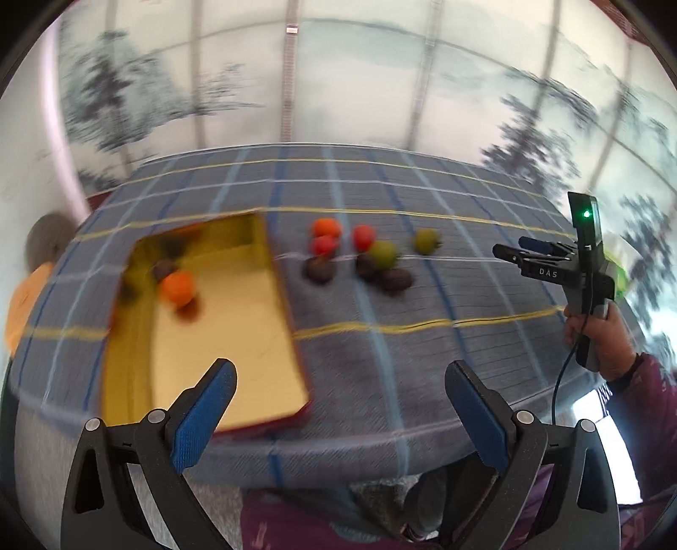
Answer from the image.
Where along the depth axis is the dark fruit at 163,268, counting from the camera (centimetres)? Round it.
25 cm
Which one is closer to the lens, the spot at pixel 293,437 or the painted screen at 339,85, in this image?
the spot at pixel 293,437
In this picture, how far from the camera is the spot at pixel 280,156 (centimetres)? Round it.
54 cm
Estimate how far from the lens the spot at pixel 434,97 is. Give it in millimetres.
754 mm
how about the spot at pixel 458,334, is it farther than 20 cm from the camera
yep
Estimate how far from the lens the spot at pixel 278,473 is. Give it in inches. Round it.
6 in
